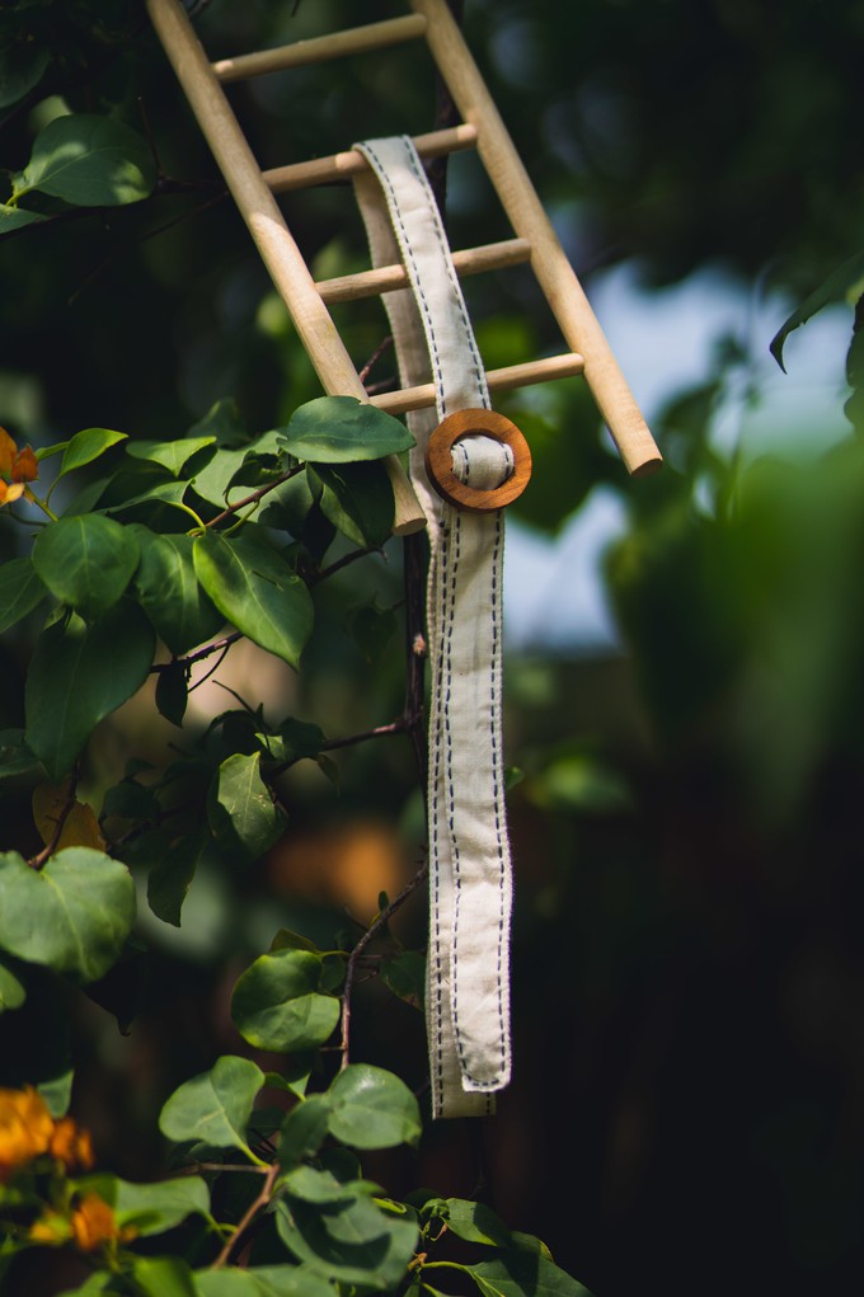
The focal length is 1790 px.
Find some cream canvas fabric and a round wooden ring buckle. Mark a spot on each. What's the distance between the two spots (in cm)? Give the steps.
Cream canvas fabric: at (456, 642), depth ≈ 84.9 cm
Round wooden ring buckle: at (445, 459), depth ≈ 82.8 cm
Difference across the image ≈ 8.5 cm
Depth difference = 84.9 - 82.8 = 2.1 cm
Total distance = sqrt(difference across the image^2 + depth difference^2) = sqrt(8.5^2 + 2.1^2) = 8.8 cm
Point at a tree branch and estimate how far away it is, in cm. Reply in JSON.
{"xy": [361, 949], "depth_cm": 88.6}
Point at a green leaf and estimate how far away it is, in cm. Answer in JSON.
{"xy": [83, 680], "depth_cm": 80.6}
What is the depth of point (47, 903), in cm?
77.1
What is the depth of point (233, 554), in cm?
82.2
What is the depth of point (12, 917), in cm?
76.4
